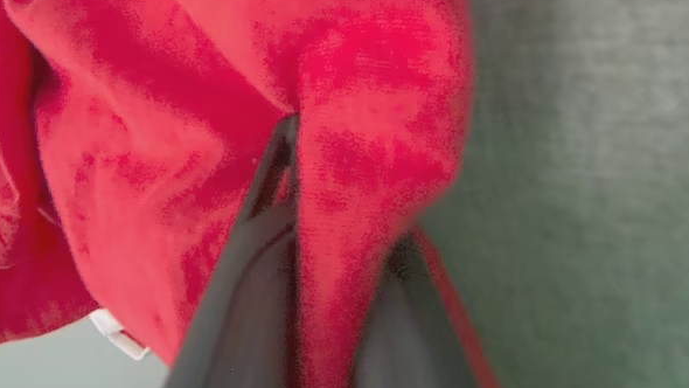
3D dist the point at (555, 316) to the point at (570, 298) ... 6 millimetres
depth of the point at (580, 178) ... 84 millimetres
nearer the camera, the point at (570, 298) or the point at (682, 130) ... the point at (682, 130)
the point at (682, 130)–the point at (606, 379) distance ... 46 millimetres
